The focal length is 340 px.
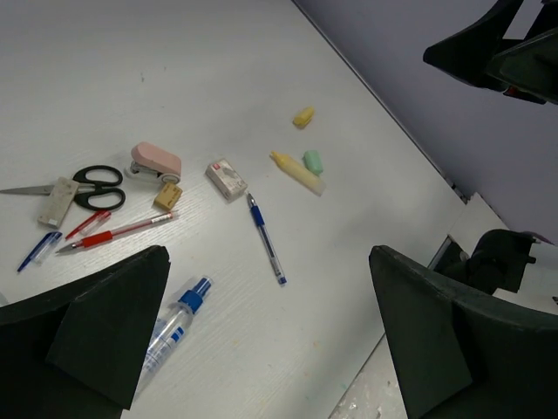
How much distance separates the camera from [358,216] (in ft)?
1.879

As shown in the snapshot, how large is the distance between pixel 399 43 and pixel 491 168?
335 mm

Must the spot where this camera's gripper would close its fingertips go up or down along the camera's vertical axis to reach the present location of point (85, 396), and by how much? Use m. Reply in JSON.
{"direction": "down", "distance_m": 0.032}

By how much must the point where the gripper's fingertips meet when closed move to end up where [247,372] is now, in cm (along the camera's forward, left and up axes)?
(23.3, 3.3, -16.1)

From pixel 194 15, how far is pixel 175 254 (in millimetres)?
444

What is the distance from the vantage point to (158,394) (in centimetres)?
33.3

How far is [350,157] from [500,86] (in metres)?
0.303

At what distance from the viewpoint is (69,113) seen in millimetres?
413

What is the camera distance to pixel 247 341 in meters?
0.397

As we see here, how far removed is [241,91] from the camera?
0.570 metres

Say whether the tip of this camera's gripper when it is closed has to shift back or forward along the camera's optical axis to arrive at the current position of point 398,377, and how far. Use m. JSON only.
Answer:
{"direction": "back", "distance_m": 0.031}

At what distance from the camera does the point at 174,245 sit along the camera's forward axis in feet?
1.329

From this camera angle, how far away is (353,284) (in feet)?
1.664

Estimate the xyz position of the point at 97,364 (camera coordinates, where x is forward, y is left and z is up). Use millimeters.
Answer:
(94, 51, -42)

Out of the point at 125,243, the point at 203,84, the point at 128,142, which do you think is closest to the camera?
the point at 125,243

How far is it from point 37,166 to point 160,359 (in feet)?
0.816

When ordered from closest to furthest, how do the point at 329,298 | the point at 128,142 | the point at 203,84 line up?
the point at 128,142 → the point at 329,298 → the point at 203,84

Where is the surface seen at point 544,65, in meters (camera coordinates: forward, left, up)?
(0.263, -0.205, 0.116)

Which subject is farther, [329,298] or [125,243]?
[329,298]

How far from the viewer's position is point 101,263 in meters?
0.359

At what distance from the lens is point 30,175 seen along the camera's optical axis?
0.363 meters

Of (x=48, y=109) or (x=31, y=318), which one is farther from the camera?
(x=48, y=109)

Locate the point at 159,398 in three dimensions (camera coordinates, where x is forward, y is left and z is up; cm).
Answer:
(33.2, 11.9, -18.1)

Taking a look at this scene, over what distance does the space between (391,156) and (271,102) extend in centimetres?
27.3

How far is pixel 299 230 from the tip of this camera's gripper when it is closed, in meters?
0.354

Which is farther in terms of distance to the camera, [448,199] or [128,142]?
[448,199]

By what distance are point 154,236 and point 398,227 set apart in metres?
0.415
